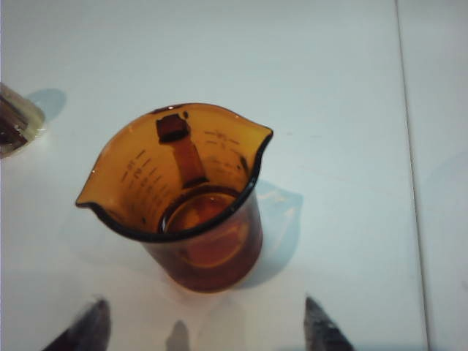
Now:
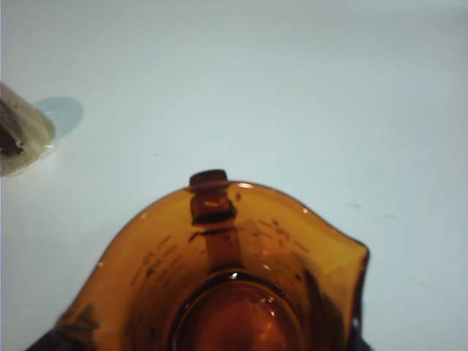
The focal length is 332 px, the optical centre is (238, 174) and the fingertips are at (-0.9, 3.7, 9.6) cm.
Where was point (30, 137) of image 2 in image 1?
[24, 122]
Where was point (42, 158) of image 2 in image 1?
[37, 138]
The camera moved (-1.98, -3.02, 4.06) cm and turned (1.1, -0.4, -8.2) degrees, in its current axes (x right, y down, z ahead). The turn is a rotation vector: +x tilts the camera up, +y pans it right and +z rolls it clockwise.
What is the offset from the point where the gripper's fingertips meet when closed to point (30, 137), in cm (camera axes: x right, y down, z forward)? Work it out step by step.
Same point in image 1: (24, 122)
Lens distortion: small
With the camera's turn undone = (24, 122) rotated by (-1.1, 0.4, 8.2) degrees = (37, 99)
Shift in y = 99 - 137 = -38 px
Pixels from centre = 99 - 174 = -75 px
Depth = (focal length · move down - pixels from centre · move ahead) / shift = (332 · (-3.02) - (-75) · 4.06) / (-38) = (-1002.64 - (-304.5)) / (-38) = -698.14 / (-38) = 18.4 cm
Right of the camera = (x - centre x) · depth / focal length = (30 - 238) · 18.4 / 332 = -11.5 cm
Down from the camera = (y - centre y) · depth / focal length = (137 - 174) · 18.4 / 332 = -2.1 cm
From the fingertips = (right, down, depth) - fingertips = (-11.5, -2.1, 18.4) - (-0.9, 3.7, 9.6) = (-10.6, -5.8, 8.8) cm
Between the fingers? no
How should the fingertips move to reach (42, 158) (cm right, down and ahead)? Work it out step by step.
Same point in image 1: (37, 138)
Lens distortion: small
With the camera's turn undone = (37, 138) rotated by (-1.1, 0.4, 8.2) degrees = (47, 117)
Shift in y = 117 - 158 = -41 px
Pixels from centre = 117 - 174 = -57 px
Depth = (focal length · move down - pixels from centre · move ahead) / shift = (332 · (-3.02) - (-57) · 4.06) / (-41) = (-1002.64 - (-231.42)) / (-41) = -771.22 / (-41) = 18.8 cm
Right of the camera = (x - centre x) · depth / focal length = (42 - 238) · 18.8 / 332 = -11.1 cm
Down from the camera = (y - centre y) · depth / focal length = (158 - 174) · 18.8 / 332 = -0.9 cm
From the fingertips = (right, down, depth) - fingertips = (-11.1, -0.9, 18.8) - (-0.9, 3.7, 9.6) = (-10.2, -4.6, 9.2) cm
Between the fingers? no
